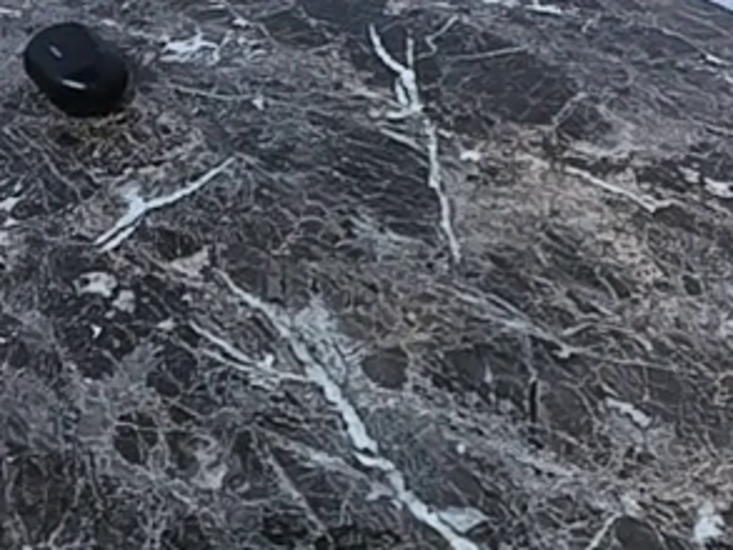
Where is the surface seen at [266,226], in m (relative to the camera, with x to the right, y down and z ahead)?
(-0.038, -0.018, 0.327)

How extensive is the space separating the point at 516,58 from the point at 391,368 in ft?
0.660

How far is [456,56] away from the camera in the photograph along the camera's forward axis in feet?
1.347

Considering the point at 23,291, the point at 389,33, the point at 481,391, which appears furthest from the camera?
the point at 389,33

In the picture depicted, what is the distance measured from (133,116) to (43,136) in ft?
0.139

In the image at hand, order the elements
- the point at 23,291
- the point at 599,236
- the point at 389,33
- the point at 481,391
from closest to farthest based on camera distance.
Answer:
the point at 481,391, the point at 23,291, the point at 599,236, the point at 389,33

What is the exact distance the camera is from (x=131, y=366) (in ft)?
0.919

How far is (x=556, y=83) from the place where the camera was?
1.304 feet

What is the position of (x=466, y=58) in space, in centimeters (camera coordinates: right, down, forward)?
(4.8, -10.6, 41.1)

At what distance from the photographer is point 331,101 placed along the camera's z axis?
0.384m

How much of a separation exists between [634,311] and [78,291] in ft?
0.660

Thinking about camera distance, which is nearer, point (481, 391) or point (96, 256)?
point (481, 391)

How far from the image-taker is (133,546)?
9.26 inches

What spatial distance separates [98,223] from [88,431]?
0.316 ft

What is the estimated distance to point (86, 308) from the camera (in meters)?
0.297

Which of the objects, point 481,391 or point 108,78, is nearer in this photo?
point 481,391

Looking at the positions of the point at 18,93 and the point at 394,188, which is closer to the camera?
the point at 394,188

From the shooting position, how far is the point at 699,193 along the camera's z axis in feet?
1.124

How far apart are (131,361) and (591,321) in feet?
0.524

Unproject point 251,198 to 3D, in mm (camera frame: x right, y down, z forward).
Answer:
(-46, -30, 338)

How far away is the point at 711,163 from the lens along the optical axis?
358 millimetres

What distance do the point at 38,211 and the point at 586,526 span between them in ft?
0.786

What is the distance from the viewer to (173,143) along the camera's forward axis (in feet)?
1.188
